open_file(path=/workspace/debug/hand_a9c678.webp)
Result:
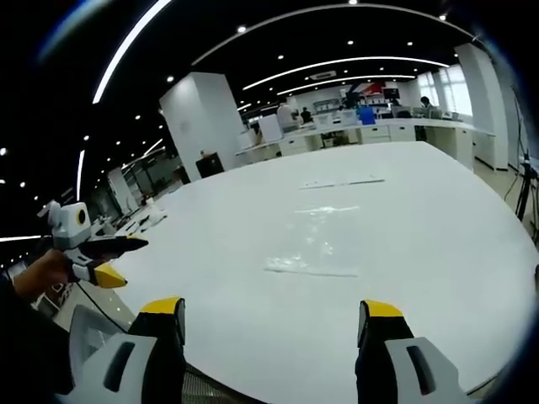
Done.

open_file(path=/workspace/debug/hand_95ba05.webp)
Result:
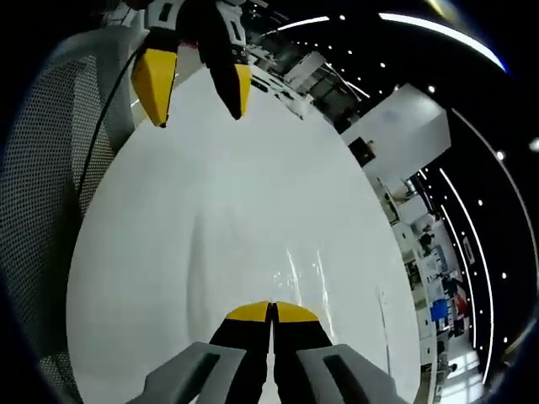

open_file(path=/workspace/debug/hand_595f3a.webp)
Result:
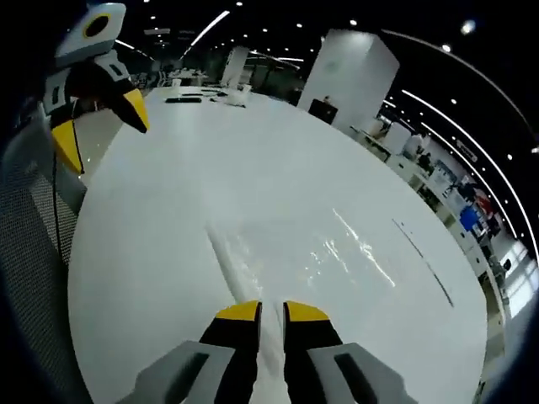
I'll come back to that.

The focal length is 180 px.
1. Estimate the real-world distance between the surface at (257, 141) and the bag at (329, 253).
Around 33.9 cm.
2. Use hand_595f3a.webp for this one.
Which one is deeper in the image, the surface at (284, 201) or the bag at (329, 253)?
The surface at (284, 201).
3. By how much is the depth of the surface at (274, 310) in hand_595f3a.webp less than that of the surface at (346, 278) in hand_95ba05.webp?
16.9 cm.
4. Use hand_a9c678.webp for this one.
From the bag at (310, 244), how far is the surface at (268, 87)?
Around 629.2 cm.
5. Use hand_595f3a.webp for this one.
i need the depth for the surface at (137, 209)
Around 17.6 cm.
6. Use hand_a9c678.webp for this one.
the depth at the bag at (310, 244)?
Around 35.5 cm.
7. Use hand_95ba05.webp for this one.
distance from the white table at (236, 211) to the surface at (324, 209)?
Around 24.0 cm.
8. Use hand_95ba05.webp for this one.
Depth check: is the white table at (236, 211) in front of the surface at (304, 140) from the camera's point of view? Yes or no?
Yes.
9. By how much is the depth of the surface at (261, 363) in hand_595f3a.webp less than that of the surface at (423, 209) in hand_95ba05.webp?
154.4 cm.
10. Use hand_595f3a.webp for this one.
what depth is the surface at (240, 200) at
Around 24.7 cm.
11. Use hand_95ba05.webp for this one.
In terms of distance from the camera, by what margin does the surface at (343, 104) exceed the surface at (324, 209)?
Around 394.1 cm.
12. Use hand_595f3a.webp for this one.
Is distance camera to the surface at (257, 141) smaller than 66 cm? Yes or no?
Yes.
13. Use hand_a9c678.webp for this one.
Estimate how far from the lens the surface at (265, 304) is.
Around 26.0 cm.
